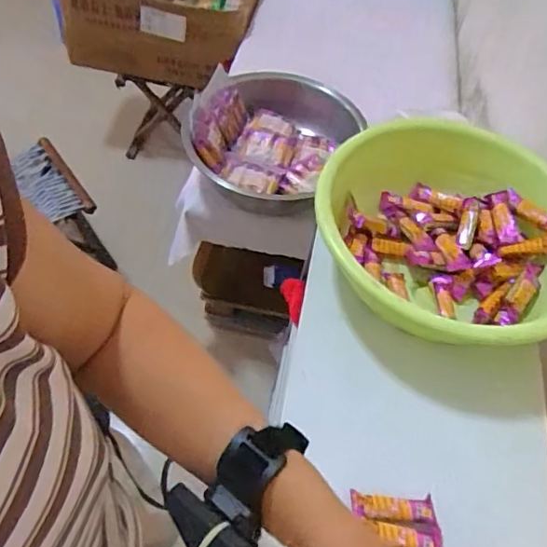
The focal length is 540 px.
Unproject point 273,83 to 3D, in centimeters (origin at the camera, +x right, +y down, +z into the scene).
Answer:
(0.0, -42.0, 118.1)

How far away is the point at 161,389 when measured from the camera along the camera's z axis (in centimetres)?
35.2

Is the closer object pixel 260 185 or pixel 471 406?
pixel 471 406

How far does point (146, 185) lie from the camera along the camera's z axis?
1.981 m

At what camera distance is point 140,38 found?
148.9 cm

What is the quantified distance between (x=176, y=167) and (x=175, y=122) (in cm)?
16.0

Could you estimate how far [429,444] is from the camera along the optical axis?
2.974ft

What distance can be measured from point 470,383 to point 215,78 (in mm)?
853

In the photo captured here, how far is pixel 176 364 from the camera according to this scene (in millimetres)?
359

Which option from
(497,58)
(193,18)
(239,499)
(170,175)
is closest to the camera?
(239,499)

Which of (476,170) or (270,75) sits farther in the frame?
(270,75)

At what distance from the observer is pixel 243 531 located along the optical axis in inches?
12.79

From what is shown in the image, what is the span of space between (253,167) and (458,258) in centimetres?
53.6

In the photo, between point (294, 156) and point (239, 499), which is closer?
point (239, 499)

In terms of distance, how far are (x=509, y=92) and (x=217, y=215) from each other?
749mm

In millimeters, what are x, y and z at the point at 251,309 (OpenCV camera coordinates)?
(-59, 95, 1410)

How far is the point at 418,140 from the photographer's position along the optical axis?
2.491 ft

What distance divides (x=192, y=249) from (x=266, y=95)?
384 mm

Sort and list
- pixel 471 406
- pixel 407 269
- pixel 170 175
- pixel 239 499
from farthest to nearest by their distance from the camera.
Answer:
pixel 170 175 → pixel 407 269 → pixel 471 406 → pixel 239 499

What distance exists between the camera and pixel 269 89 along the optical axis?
3.917 feet

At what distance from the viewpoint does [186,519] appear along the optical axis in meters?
0.335

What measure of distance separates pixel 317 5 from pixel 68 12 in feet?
2.431

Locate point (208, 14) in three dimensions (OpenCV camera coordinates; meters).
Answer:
(-0.182, -0.724, 1.484)
